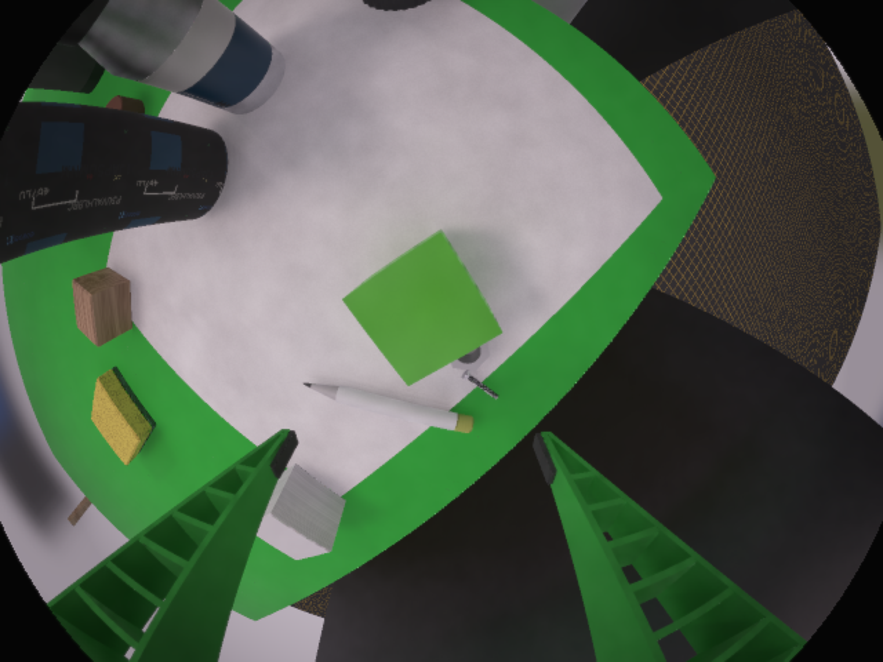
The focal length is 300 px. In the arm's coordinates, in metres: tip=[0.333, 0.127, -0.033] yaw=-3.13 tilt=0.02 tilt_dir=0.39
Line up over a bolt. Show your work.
Bolt: pixel (479, 384)
Going straight down, the gripper lands at: (422, 359)
Error right in the image ≈ 0.030 m
Error up in the image ≈ -0.013 m
Image right, in the arm's axes = (cos(yaw), sin(yaw)) = (cos(-3.13), sin(-3.13)) = (-1.000, -0.012)
Image up, in the arm's axes = (-sin(yaw), cos(yaw)) = (0.012, -1.000)
Move = error right · image right + error up · image up = 0.030 · (-1.000, -0.012) + (-0.013) · (0.012, -1.000) = (-0.030, 0.013) m
Target = tip + move = (0.333, 0.127) + (-0.030, 0.013) = (0.303, 0.140) m
Length of the move = √((-0.030)² + 0.013²) = 0.033 m
Lined up already (within 0.02 m)? 0.033 ≥ 0.02, so no
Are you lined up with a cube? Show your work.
Cube: pixel (424, 309)
Going straight down, the gripper lands at: (422, 359)
Error right in the image ≈ 0.004 m
Error up in the image ≈ 0.039 m
Image right, in the arm's axes = (cos(yaw), sin(yaw)) = (cos(-3.13), sin(-3.13)) = (-1.000, -0.012)
Image up, in the arm's axes = (-sin(yaw), cos(yaw)) = (0.012, -1.000)
Move = error right · image right + error up · image up = 0.004 · (-1.000, -0.012) + 0.039 · (0.012, -1.000) = (-0.004, -0.039) m
Target = tip + move = (0.333, 0.127) + (-0.004, -0.039) = (0.329, 0.088) m
Length of the move = √((-0.004)² + (-0.039)²) = 0.039 m
Lined up (within 0.02 m)? 0.039 ≥ 0.02, so no
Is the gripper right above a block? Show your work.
Block: pixel (301, 515)
Going straight down, the gripper lands at: (422, 359)
Error right in the image ≈ -0.083 m
Error up in the image ≈ -0.101 m
Image right, in the arm's axes = (cos(yaw), sin(yaw)) = (cos(-3.13), sin(-3.13)) = (-1.000, -0.012)
Image up, in the arm's axes = (-sin(yaw), cos(yaw)) = (0.012, -1.000)
Move = error right · image right + error up · image up = -0.083 · (-1.000, -0.012) + (-0.101) · (0.012, -1.000) = (0.082, 0.102) m
Target = tip + move = (0.333, 0.127) + (0.082, 0.102) = (0.415, 0.229) m
Length of the move = √(0.082² + 0.102²) = 0.131 m
Lined up (within 0.02 m)? 0.131 ≥ 0.02, so no
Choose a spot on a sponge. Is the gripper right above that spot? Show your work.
Sponge: pixel (123, 415)
Going straight down, the gripper lands at: (422, 359)
Error right in the image ≈ -0.277 m
Error up in the image ≈ -0.056 m
Image right, in the arm's axes = (cos(yaw), sin(yaw)) = (cos(-3.13), sin(-3.13)) = (-1.000, -0.012)
Image up, in the arm's axes = (-sin(yaw), cos(yaw)) = (0.012, -1.000)
Move = error right · image right + error up · image up = -0.277 · (-1.000, -0.012) + (-0.056) · (0.012, -1.000) = (0.276, 0.059) m
Target = tip + move = (0.333, 0.127) + (0.276, 0.059) = (0.609, 0.186) m
Length of the move = √(0.276² + 0.059²) = 0.282 m
Lined up (within 0.02 m)? 0.282 ≥ 0.02, so no
